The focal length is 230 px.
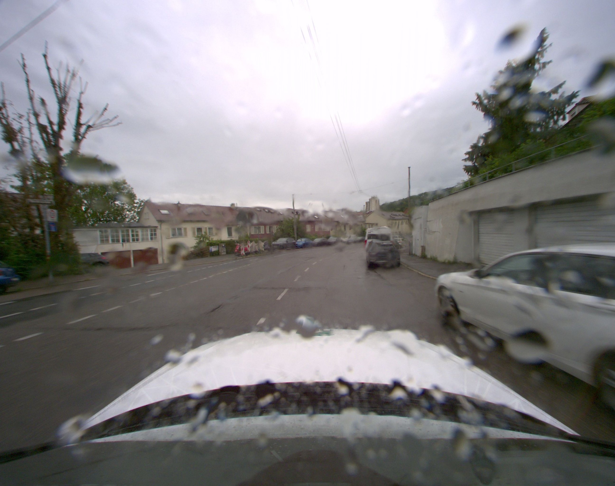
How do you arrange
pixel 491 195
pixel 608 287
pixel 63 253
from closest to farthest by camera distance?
pixel 608 287 → pixel 491 195 → pixel 63 253

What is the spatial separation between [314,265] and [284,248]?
14.6m

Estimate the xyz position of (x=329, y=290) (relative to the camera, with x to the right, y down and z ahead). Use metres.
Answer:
(0.56, 1.53, 7.34)

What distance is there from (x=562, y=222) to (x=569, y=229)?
0.33 metres

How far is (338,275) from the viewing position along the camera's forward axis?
1079cm

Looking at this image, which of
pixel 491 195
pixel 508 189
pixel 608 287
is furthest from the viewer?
pixel 491 195

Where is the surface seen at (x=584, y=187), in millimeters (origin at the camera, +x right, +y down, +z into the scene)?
(7047, -1393, 5952)

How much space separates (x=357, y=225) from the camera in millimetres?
65495

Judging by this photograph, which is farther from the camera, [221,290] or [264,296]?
[221,290]

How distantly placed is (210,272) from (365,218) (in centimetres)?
6692

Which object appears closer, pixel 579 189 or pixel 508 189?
pixel 579 189

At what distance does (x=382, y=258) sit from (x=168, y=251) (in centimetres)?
3037

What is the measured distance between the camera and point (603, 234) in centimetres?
610

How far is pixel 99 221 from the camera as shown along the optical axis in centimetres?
3343

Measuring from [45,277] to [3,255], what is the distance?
3.36 meters

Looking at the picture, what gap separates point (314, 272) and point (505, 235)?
837cm

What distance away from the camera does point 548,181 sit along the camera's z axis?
6911mm

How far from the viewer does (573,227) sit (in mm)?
6873

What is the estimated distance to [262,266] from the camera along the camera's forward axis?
1408 centimetres

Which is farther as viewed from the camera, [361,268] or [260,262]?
[260,262]

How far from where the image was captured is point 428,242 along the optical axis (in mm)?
16753

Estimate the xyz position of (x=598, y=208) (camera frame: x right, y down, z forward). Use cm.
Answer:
(773, -87, 621)

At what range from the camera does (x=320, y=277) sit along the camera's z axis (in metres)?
10.1
